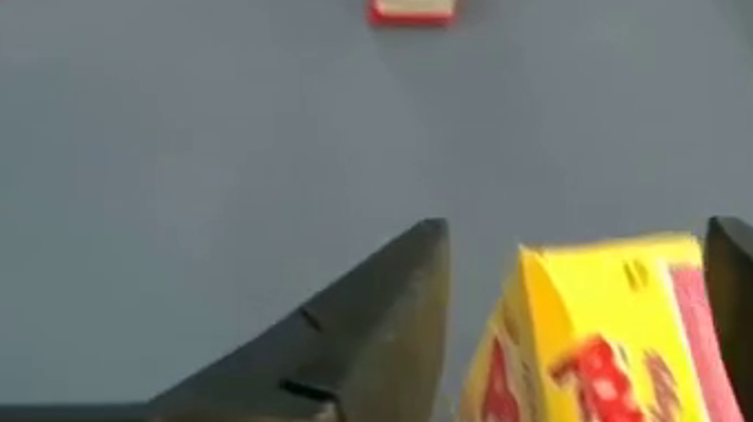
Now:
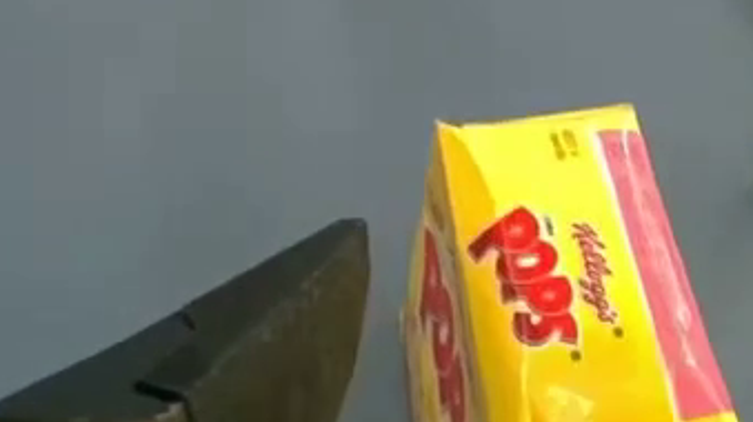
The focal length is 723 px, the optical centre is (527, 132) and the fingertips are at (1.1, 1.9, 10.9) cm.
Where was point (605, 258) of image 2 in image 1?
[673, 388]
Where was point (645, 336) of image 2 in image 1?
out of view
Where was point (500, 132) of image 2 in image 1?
[579, 261]
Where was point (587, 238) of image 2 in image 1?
[656, 366]
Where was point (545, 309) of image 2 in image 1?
out of view
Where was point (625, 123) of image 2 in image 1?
[691, 256]
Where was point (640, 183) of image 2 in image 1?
[704, 315]
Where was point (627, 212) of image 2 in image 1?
[694, 343]
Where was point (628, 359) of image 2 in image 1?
out of view
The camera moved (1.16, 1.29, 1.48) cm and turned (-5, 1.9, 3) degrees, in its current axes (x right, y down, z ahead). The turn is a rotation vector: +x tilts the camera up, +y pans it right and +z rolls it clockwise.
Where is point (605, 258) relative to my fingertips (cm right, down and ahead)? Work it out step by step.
Match in image 1: (673, 388)
Lens distortion: small
Without the rotation = (673, 388) rotated by (5, -1.9, -3) degrees = (656, 311)
Parallax in y = 311 - 258 = 53 px
Pixels from centre = 311 - 132 = 179 px
Depth = (focal length * move down - pixels from centre * move ahead) / parallax = (723 * 1.29 - 179 * 1.48) / 53 = (932.67 - 264.92) / 53 = 667.75 / 53 = 12.6 cm
Right of the camera = (x - centre x) * depth / focal length = (605 - 527) * 12.6 / 723 = 1.4 cm
Down from the camera = (y - centre y) * depth / focal length = (258 - 132) * 12.6 / 723 = 2.2 cm
From the fingertips = (right, down, depth) - fingertips = (1.4, 2.2, 12.6) - (1.1, 1.9, 10.9) = (0.3, 0.3, 1.7) cm
Between the fingers? maybe
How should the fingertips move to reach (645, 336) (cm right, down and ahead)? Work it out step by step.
Match in image 1: out of view, so can't triangulate
Depth by eye ~ 11.6 cm
Right of the camera = (x - centre x) * depth / focal length = (645 - 527) * 11.6 / 723 = 1.9 cm
Down from the camera = (y - centre y) * depth / focal length = (336 - 132) * 11.6 / 723 = 3.3 cm
From the fingertips = (right, down, depth) - fingertips = (1.9, 3.3, 11.6) - (1.1, 1.9, 10.9) = (0.8, 1.4, 0.7) cm
Between the fingers? maybe
